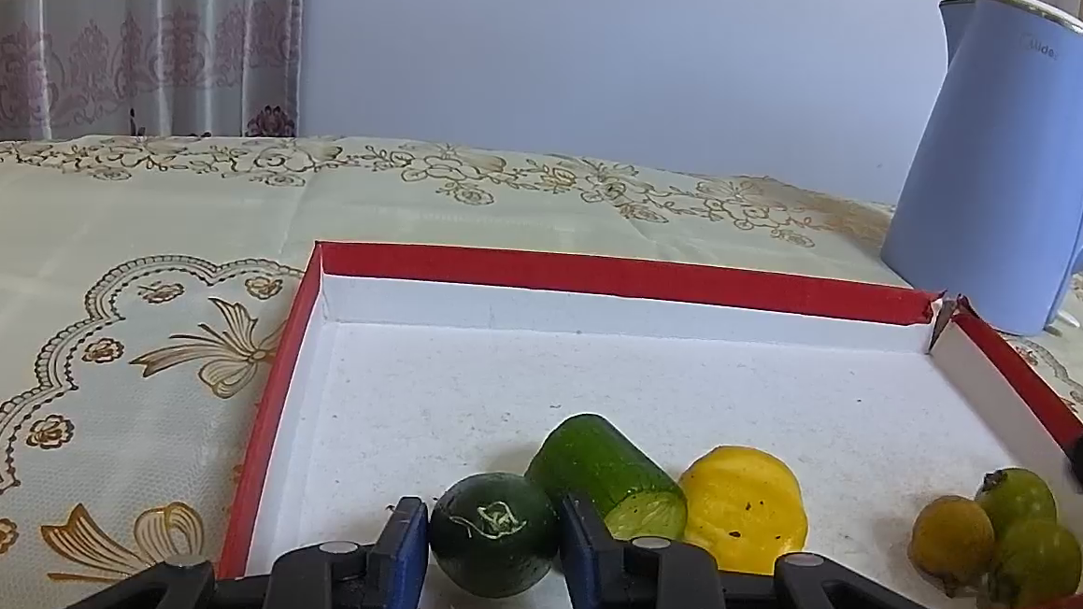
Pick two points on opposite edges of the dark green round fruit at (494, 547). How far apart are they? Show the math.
Actual span: about 2.8 cm
Opposite edges: (494, 473), (494, 598)
Span in pixels = 598 - 473 = 125 px
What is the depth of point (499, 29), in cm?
105.9
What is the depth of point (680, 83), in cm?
101.2
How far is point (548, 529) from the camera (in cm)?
14.5
